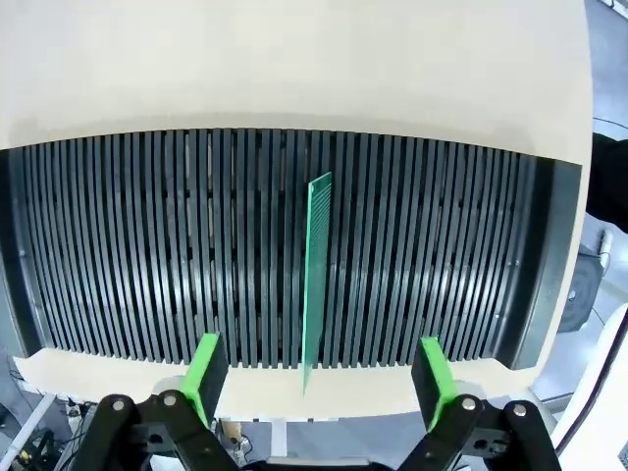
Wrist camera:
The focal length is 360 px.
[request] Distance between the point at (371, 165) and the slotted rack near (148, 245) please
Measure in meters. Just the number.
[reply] 0.168
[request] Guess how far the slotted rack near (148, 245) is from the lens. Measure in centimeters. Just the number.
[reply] 23.6
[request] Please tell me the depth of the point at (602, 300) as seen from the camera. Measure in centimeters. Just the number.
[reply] 136.8
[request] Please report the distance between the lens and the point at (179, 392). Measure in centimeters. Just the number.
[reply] 9.5
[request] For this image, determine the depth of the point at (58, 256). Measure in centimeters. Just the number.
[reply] 22.7
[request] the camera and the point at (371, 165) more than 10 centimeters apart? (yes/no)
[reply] yes
